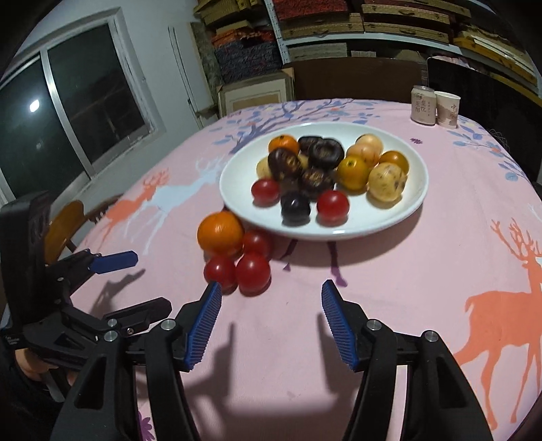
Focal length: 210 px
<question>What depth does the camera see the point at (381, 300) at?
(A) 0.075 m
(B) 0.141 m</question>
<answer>(B) 0.141 m</answer>
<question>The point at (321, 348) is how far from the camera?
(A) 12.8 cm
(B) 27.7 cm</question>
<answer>(A) 12.8 cm</answer>
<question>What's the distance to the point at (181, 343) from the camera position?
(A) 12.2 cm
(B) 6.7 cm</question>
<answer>(B) 6.7 cm</answer>
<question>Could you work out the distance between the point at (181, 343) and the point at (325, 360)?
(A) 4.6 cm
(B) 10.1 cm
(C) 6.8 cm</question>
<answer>(B) 10.1 cm</answer>
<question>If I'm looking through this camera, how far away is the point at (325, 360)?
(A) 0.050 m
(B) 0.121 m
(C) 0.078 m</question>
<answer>(B) 0.121 m</answer>
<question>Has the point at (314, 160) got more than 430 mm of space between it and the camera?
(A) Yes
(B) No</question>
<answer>(B) No</answer>
